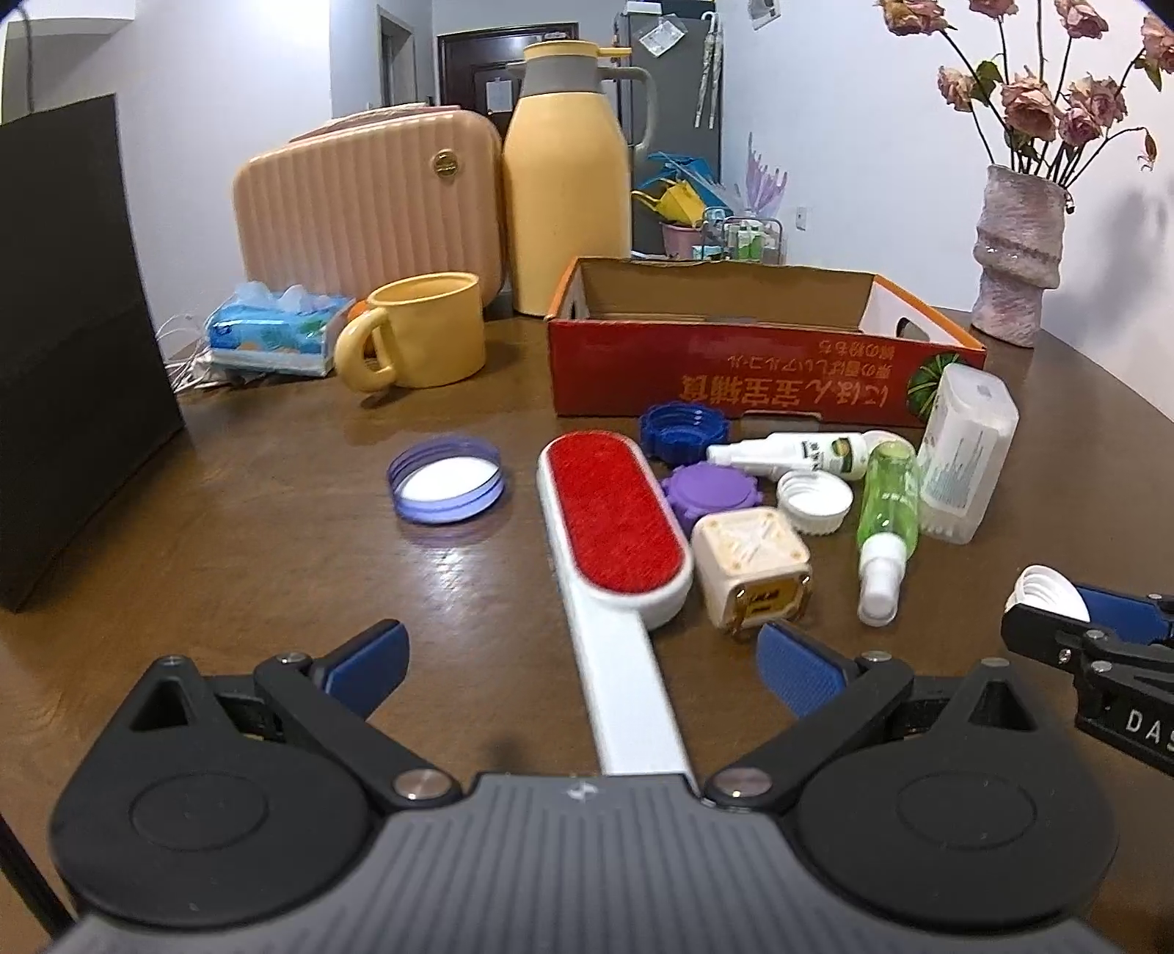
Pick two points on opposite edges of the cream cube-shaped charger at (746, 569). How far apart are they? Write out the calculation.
Physical size ~ 4.8 cm
Opposite edges: (699, 583), (809, 552)
Size in the image = sqrt((809 - 699)**2 + (583 - 552)**2) = 114 px
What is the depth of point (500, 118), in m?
3.801
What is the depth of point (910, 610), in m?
0.223
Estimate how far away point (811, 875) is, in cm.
4.3
